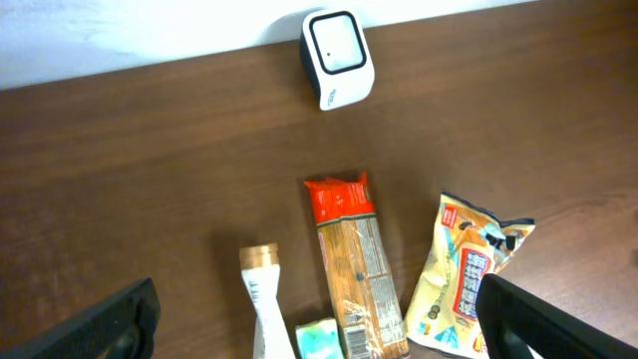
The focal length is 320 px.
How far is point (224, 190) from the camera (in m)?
0.46
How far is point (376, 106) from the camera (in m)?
0.54
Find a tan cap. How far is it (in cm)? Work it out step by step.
Location: (257, 255)
Edges: (240, 259), (276, 253)
Span in pixels = sqrt((276 - 240)^2 + (259 - 253)^2) = 36 px
True span: about 4.3 cm
Distance = focal length * true span / span in pixels = 320 * 4.3 / 36 = 38.2 cm
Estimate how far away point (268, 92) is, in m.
0.52
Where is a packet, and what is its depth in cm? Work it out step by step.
Location: (355, 260)
Edges: (327, 276), (387, 262)
Span in pixels = sqrt((387 - 327)^2 + (276 - 262)^2) = 62 px
True span: about 8.1 cm
Distance = focal length * true span / span in pixels = 320 * 8.1 / 62 = 41.8 cm
